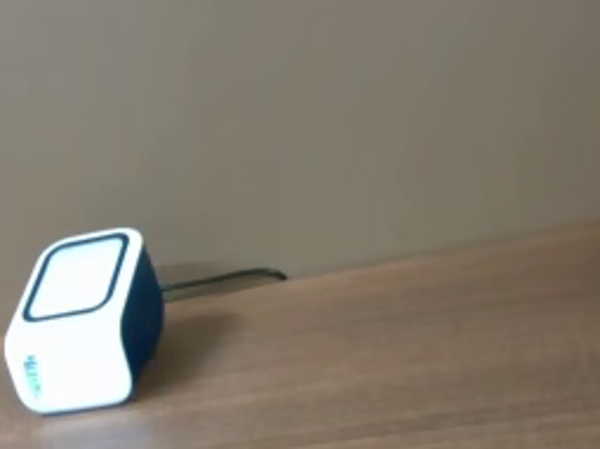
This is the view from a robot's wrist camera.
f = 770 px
gripper aperture needed for the white barcode scanner at pixel (x=85, y=325)?
11.5 centimeters
Distance of the white barcode scanner at pixel (x=85, y=325) from the lens?
51.1 centimeters
